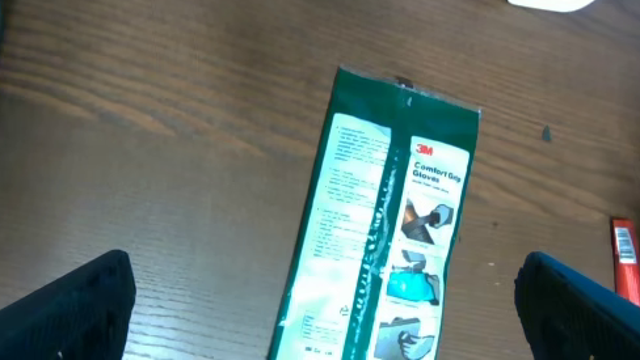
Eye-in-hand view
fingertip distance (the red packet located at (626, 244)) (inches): 17.3
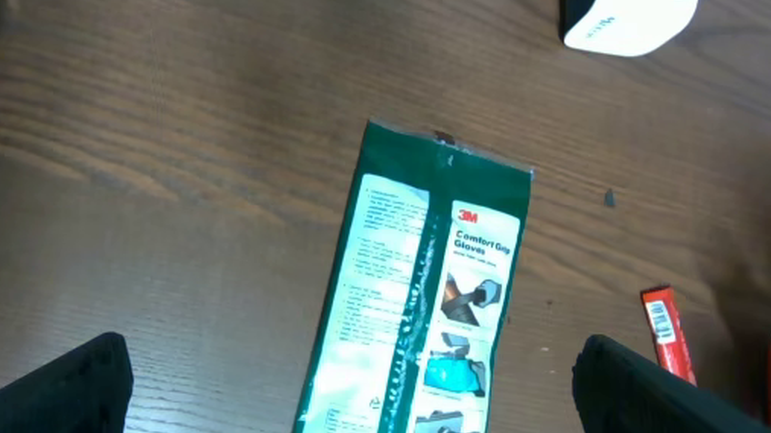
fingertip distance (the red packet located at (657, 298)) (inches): 16.2
